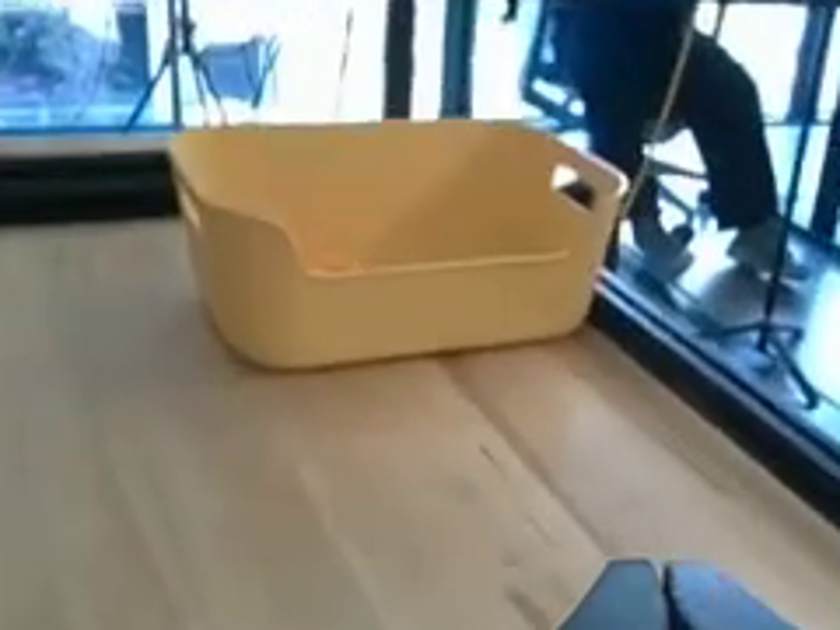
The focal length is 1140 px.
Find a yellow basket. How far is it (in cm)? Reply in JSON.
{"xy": [421, 274], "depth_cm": 50.4}
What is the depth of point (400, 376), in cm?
52.4
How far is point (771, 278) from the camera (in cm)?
308.3
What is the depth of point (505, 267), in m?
0.522
